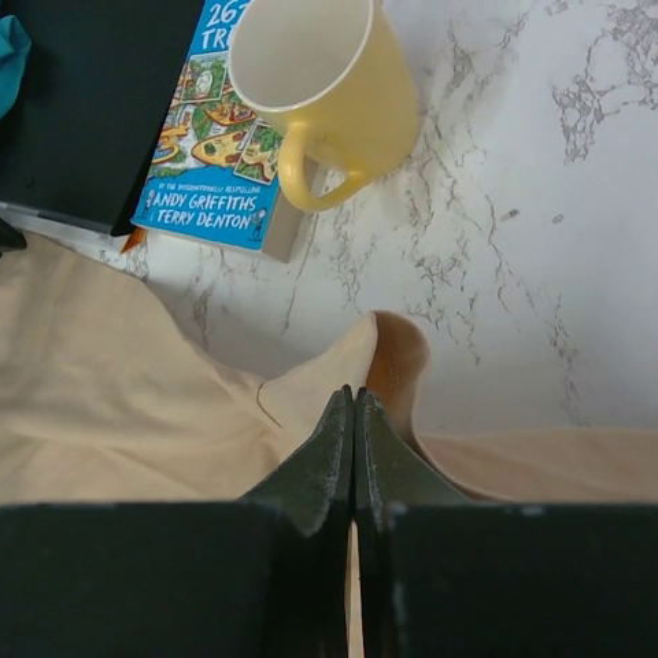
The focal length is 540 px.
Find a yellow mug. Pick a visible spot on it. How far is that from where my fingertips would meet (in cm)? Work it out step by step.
Where the fingertips would meet: at (356, 405), depth ≈ 14.9 cm
Yellow mug: at (318, 67), depth ≈ 30.6 cm
Ahead = object depth − fingertip depth = 30.6 − 14.9 = 15.7 cm
Right of the fingertips ≈ -2.4 cm
Down from the fingertips ≈ -17.2 cm
Straight-line distance = √(ahead² + right² + down²) = √(15.7² + (-2.4)² + (-17.2)²) = 23.4 cm
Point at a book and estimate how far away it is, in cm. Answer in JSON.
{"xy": [211, 188], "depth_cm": 36.5}
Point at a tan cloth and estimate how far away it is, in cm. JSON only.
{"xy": [71, 394], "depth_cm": 41.2}
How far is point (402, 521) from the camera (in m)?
0.036
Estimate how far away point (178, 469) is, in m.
0.362
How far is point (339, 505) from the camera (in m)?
0.077
